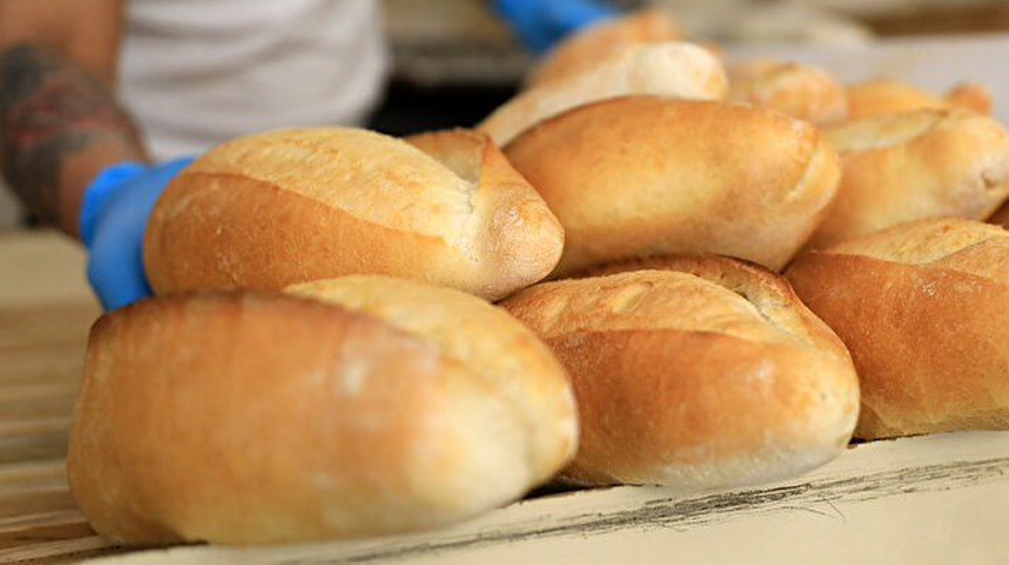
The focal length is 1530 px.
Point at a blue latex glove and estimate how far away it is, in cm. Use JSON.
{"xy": [121, 227], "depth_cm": 83.9}
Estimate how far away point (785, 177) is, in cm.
68.6
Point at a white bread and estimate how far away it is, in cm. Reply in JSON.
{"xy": [311, 412], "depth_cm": 52.6}
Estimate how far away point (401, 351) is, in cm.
52.7
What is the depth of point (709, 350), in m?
0.577
